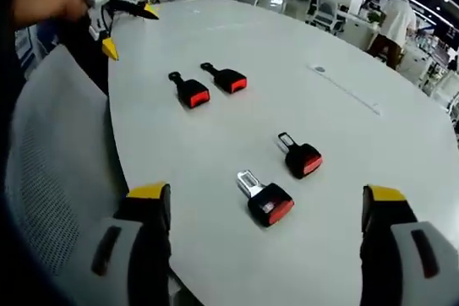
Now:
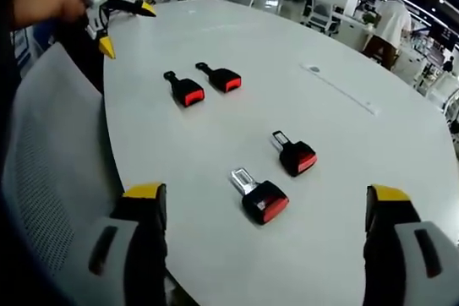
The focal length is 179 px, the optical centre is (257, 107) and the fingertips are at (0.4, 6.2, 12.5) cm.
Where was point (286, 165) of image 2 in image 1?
[291, 167]
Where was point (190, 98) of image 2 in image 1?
[195, 99]
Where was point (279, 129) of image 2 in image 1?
[284, 131]
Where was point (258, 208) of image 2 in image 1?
[263, 211]
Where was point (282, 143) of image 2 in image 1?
[288, 145]
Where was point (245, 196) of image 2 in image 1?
[251, 199]
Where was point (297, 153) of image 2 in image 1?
[303, 155]
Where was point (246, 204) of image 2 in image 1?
[251, 206]
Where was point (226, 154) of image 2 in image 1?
[232, 155]
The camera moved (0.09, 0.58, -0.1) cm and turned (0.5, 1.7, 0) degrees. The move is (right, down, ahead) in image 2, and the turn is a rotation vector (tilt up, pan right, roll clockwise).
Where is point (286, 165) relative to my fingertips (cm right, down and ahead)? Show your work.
Match in image 1: (291, 167)
Lens distortion: small
Corrected for the turn = (291, 167) rotated by (-0.5, -1.7, 0) degrees = (286, 168)
Shift in y = 168 - 165 = 3 px, too small to triangulate
Estimated depth ≈ 27.0 cm
Right of the camera ≈ 4.5 cm
Down from the camera ≈ 9.1 cm
Offset = (right, down, depth) - fingertips = (4.5, 9.1, 27.0) - (0.4, 6.2, 12.5) = (4.1, 2.9, 14.5) cm
If I closed now, would that point be between the fingertips? no
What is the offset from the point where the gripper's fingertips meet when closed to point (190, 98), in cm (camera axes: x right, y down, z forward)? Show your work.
Match in image 1: (195, 99)
Lens distortion: small
Corrected for the turn = (195, 99) rotated by (-0.5, -1.7, 0) degrees = (189, 100)
Shift in y = 100 - 98 = 2 px, too small to triangulate
Estimated depth ≈ 33.6 cm
Right of the camera ≈ -13.2 cm
Down from the camera ≈ -1.8 cm
Offset = (right, down, depth) - fingertips = (-13.2, -1.8, 33.6) - (0.4, 6.2, 12.5) = (-13.6, -8.0, 21.1) cm
If I closed now, would that point be between the fingertips? no
